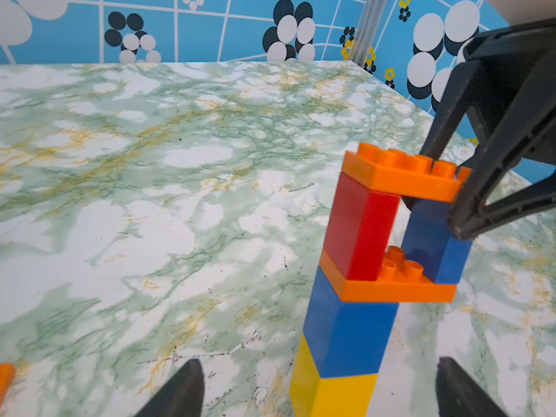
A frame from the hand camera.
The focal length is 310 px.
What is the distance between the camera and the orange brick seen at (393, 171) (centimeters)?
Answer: 12.8 cm
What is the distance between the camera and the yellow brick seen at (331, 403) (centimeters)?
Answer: 15.5 cm
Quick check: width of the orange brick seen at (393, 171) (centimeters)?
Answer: 1.8 cm
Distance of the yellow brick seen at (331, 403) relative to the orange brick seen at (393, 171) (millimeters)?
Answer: 112 mm
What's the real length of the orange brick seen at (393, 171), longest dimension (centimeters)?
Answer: 5.3 cm
